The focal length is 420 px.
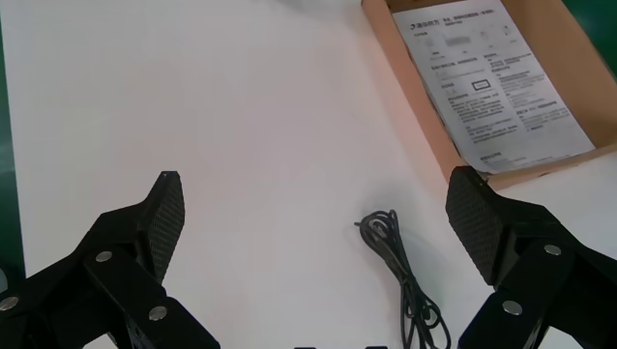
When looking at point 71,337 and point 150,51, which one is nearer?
point 71,337

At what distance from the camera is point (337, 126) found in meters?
0.405

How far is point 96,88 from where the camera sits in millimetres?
373

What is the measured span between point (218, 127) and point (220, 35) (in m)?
0.106

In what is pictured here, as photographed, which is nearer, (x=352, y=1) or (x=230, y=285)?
(x=230, y=285)

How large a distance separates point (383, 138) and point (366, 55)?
98 mm

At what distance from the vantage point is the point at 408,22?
1.529ft

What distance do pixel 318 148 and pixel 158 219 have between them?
0.281 meters

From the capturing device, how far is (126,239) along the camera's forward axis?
0.345 ft

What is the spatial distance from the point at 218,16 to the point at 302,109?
13.6 centimetres

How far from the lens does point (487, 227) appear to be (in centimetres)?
12.4

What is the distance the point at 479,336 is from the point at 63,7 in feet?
1.525

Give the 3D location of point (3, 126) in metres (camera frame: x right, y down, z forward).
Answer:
(-0.851, -0.135, 1.122)

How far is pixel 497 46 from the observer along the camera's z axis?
0.476 m

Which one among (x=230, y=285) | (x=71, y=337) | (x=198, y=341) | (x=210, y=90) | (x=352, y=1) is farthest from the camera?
(x=352, y=1)

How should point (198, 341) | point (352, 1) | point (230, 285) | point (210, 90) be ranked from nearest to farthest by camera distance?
point (198, 341)
point (230, 285)
point (210, 90)
point (352, 1)

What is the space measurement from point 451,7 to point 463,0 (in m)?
0.021

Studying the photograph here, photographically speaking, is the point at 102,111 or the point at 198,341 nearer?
the point at 198,341

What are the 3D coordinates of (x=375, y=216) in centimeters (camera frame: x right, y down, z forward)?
(5.7, 3.5, 36.6)

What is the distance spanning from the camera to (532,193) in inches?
16.30

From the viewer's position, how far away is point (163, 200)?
0.125m

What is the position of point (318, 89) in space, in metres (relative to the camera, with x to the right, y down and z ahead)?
(0.010, -0.085, 0.418)

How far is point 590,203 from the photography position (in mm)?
423
